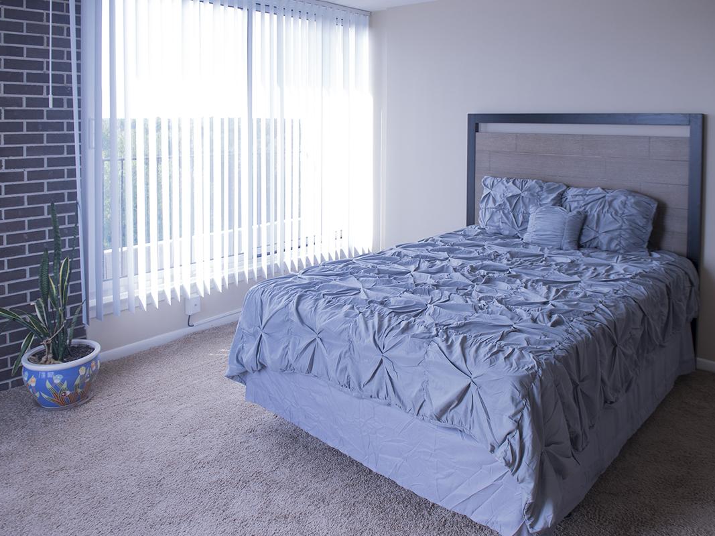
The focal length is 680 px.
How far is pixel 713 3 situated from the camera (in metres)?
3.53

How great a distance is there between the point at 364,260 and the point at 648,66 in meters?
1.98

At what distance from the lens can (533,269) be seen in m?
3.40

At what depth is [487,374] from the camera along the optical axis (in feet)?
7.20

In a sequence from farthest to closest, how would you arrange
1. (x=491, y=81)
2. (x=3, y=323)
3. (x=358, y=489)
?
(x=491, y=81) > (x=3, y=323) > (x=358, y=489)

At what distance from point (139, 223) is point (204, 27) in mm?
1253

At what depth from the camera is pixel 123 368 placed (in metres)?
3.86

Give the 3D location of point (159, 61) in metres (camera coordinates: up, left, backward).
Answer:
(1.17, 1.13, -3.89)

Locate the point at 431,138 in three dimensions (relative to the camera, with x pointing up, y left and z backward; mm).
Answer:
(969, -557, -5054)

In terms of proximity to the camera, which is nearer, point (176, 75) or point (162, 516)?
point (162, 516)

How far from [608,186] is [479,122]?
1061 millimetres

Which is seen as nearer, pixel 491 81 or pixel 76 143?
pixel 76 143

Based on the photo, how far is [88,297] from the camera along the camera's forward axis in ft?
12.4

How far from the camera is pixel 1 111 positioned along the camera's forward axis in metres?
3.32

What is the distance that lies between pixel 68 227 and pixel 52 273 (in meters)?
0.25

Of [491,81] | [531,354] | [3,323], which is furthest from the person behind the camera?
[491,81]

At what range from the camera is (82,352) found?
348 cm

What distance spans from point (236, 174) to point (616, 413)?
278 cm

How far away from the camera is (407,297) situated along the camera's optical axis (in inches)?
114

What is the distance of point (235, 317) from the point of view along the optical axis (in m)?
4.70

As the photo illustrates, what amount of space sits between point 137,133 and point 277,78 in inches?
46.3

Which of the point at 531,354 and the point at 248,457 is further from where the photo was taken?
the point at 248,457

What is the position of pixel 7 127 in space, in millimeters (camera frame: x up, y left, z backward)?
(686, 1711, -3359)
